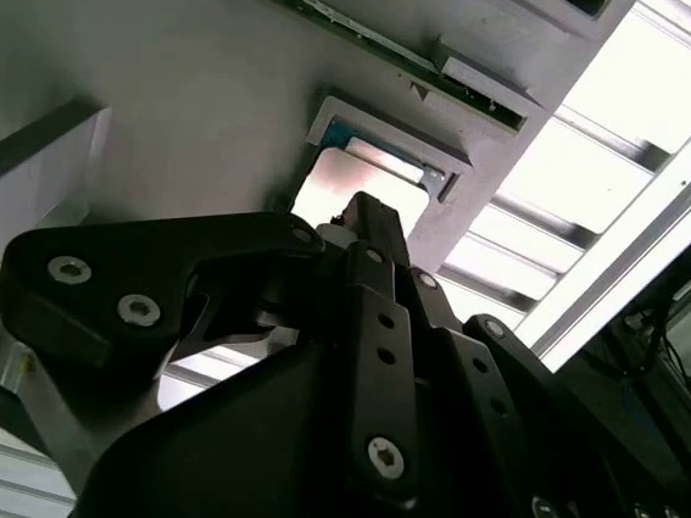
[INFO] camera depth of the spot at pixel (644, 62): 16.6cm.
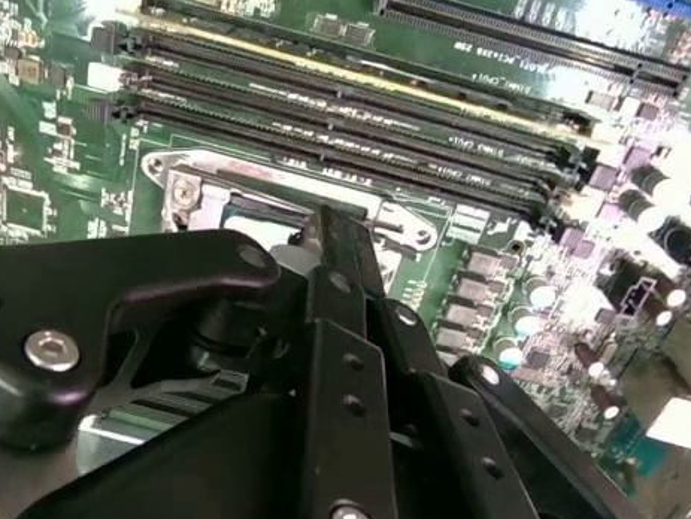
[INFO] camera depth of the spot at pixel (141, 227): 20.9cm.
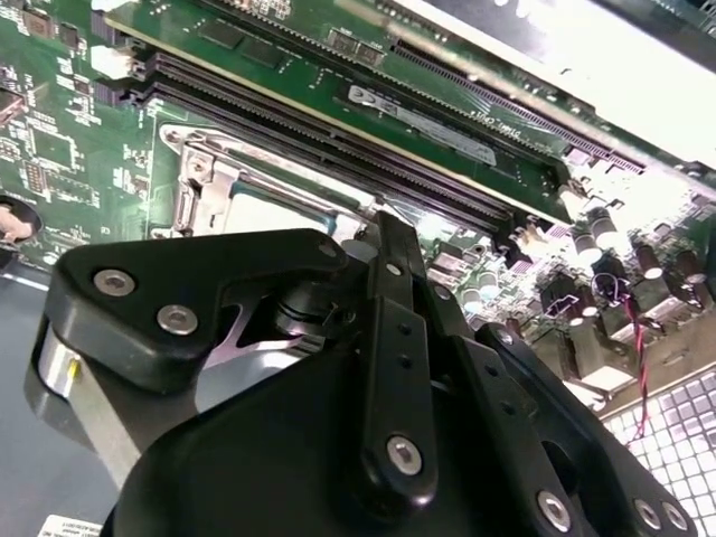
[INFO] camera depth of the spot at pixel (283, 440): 6.6cm.
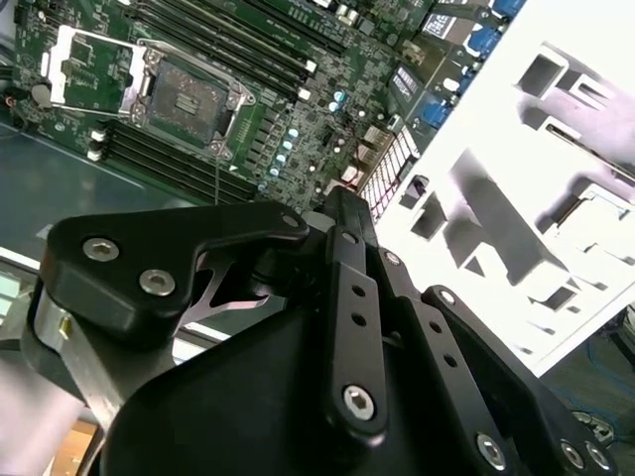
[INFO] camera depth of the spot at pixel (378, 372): 7.4cm.
